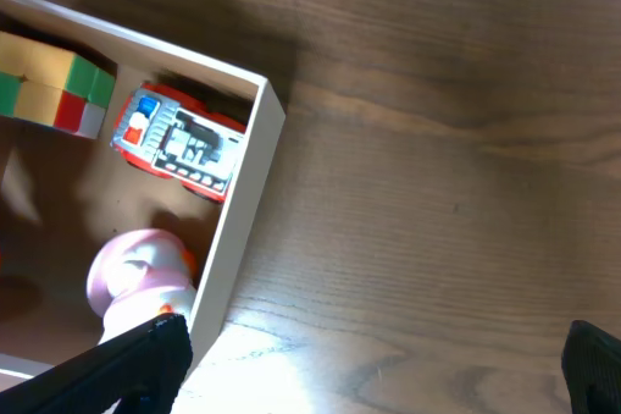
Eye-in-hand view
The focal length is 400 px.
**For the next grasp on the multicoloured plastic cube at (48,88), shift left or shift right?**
My answer: left.

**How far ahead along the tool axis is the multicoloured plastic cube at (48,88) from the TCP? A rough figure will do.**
Still 7 in.

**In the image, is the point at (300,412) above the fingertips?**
No.

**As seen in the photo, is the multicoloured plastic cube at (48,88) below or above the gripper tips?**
The multicoloured plastic cube at (48,88) appears above the gripper tips in the photo.

